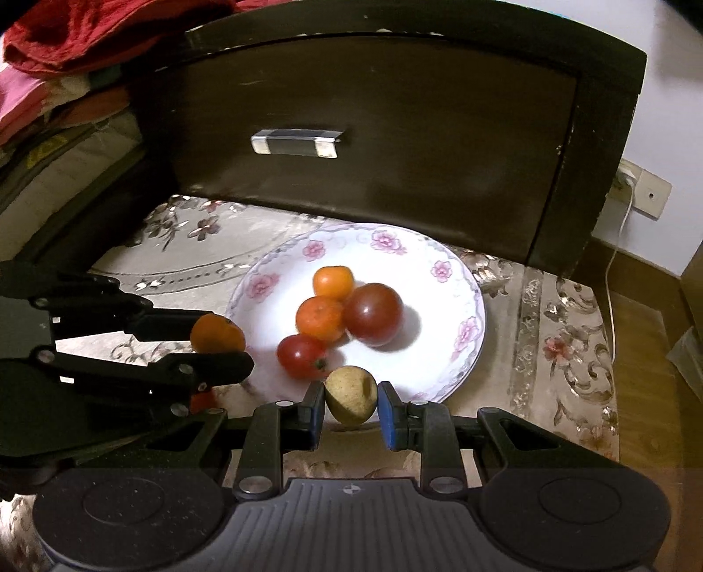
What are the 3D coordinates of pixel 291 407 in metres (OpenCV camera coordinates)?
(-0.020, 0.031, 0.101)

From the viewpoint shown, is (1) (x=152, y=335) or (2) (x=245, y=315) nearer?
(1) (x=152, y=335)

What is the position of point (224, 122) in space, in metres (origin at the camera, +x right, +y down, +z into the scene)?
(-0.137, -0.200, 0.284)

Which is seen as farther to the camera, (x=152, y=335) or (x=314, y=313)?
(x=314, y=313)

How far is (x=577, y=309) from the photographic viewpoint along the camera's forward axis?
0.24 m

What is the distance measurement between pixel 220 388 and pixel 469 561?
0.22m

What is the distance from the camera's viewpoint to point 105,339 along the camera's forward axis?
0.821 feet

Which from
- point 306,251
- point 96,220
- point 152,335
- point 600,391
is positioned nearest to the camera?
point 152,335

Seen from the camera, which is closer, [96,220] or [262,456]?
[262,456]

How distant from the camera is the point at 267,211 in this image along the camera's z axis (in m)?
0.35

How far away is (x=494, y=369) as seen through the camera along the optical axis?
0.695 feet

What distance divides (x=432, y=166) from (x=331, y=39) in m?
0.13

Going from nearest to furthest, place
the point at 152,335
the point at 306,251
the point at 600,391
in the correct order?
the point at 152,335 < the point at 600,391 < the point at 306,251

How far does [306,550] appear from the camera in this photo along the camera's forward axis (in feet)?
0.13

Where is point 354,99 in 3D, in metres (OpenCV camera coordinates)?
(0.001, -0.170, 0.223)

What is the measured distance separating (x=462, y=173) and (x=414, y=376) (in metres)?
0.16

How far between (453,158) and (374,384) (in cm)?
19.1

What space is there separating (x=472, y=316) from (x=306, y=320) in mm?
111

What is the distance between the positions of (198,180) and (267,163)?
12.5 centimetres

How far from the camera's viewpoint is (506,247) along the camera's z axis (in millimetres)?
266

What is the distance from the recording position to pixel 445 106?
200 millimetres

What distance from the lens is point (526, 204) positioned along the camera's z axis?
22.8 cm

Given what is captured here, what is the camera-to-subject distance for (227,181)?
34.8 centimetres
